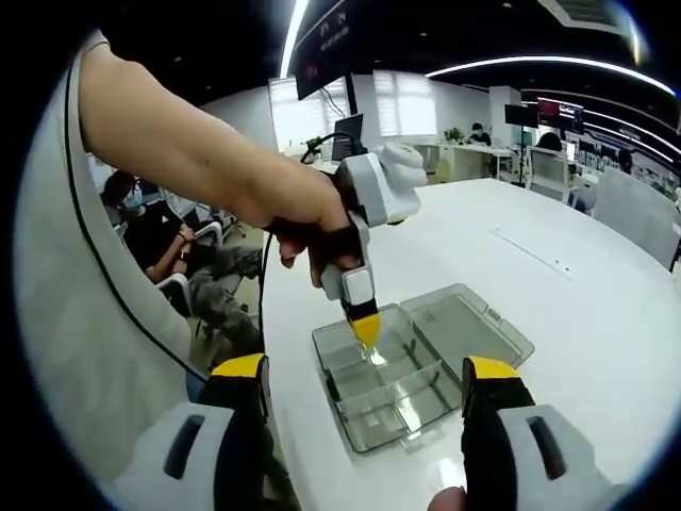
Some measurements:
What is the true 3D distance from the box at (420,410) to the spot at (410,242) (feet)?
=> 1.3
Let me know the depth of the box at (420,410). Answer in feet.
=> 0.7
Which object has the greater depth, the spot at (382,417) or the spot at (457,106)?
=> spot at (457,106)
I'd like the distance from the camera to the spot at (434,139). Answer in feet.
=> 15.0
Answer this for the image: the spot at (367,202) closer to the camera than the spot at (281,84)?
=> yes
In this picture, how far from the camera is the spot at (384,113) (feet)?
=> 13.3
